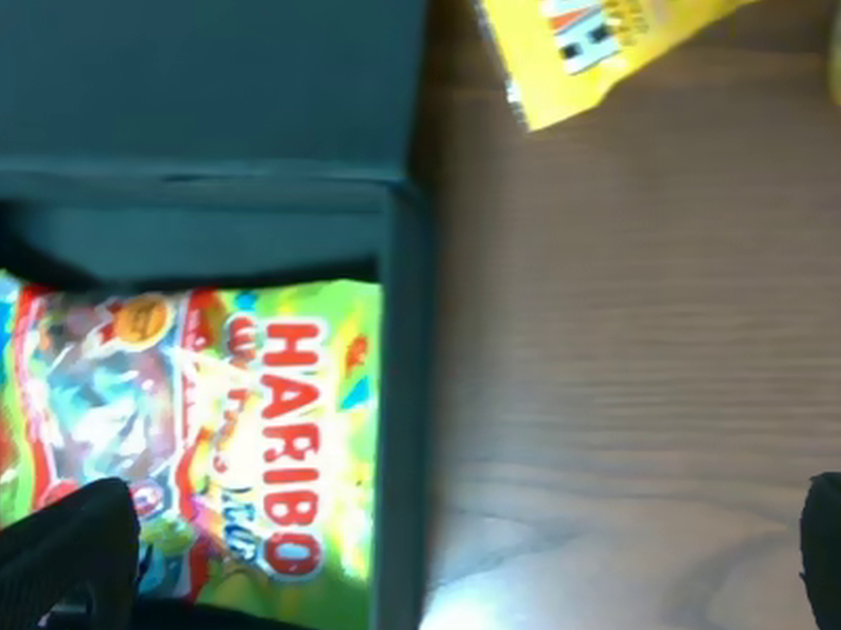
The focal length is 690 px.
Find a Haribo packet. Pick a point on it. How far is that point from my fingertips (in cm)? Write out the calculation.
Where the fingertips would meet: at (458, 531), depth: about 9.5 cm
Haribo packet: at (173, 432), depth: about 27.5 cm
Forward = object depth - fingertip depth = 27.5 - 9.5 = 18.0 cm
Right of the fingertips: about -11.5 cm
Down from the fingertips: about 2.7 cm
Straight-line distance = sqrt(forward^2 + right^2 + down^2) = sqrt(18.0^2 + (-11.5)^2 + 2.7^2) = 21.5 cm
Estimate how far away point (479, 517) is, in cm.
28.7
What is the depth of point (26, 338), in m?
0.280
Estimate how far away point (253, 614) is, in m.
0.280
